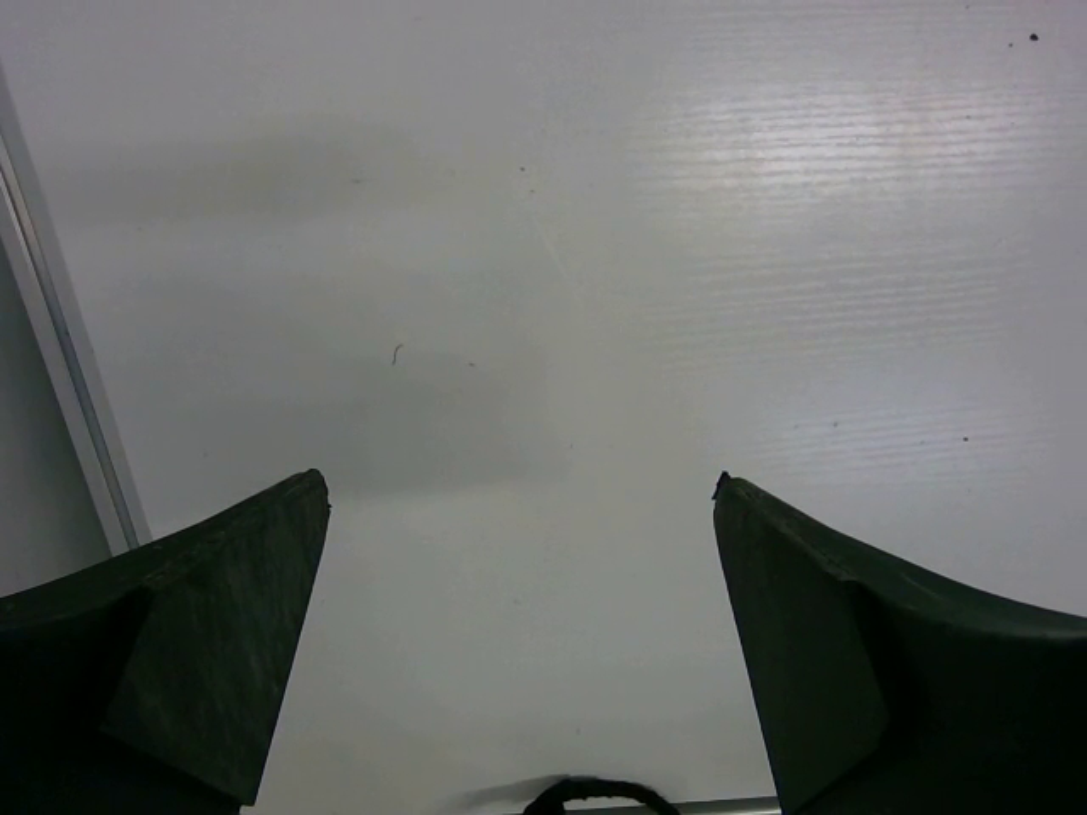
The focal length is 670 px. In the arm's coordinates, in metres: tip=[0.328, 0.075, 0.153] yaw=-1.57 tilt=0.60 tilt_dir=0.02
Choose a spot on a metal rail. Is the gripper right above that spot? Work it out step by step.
Metal rail: at (68, 374)
Spot straight below the gripper: (537, 361)
Offset right in the picture ≈ -0.208 m
Offset up in the picture ≈ -0.005 m
Picture right, in the arm's axes = (cos(yaw), sin(yaw)) = (cos(-1.57), sin(-1.57)) = (0.001, -1.000)
Picture up, in the arm's axes = (-sin(yaw), cos(yaw)) = (1.000, 0.001)
Move = offset right × picture right + offset up × picture up = -0.208 × (0.001, -1.000) + (-0.005) × (1.000, 0.001) = (-0.005, 0.208) m
Target = tip + move = (0.328, 0.075) + (-0.005, 0.208) = (0.323, 0.283) m
Distance to move = √((-0.005)² + 0.208²) = 0.208 m
Lined up (within 0.02 m)? 0.208 ≥ 0.02, so no
